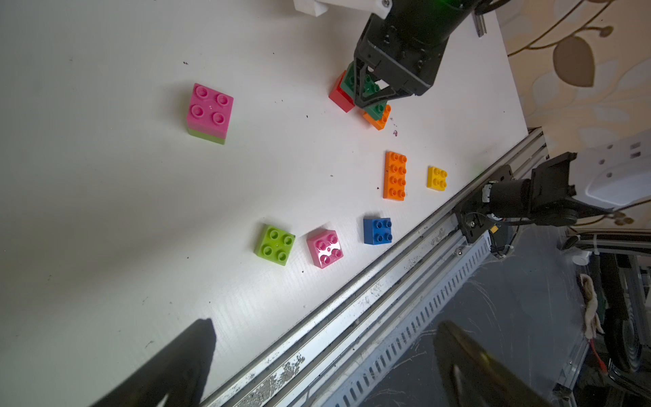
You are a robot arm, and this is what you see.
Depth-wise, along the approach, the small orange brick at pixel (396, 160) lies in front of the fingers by 25.1 cm.
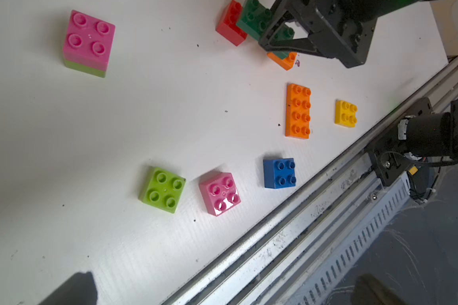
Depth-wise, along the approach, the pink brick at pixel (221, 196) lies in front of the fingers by 15.1 cm.
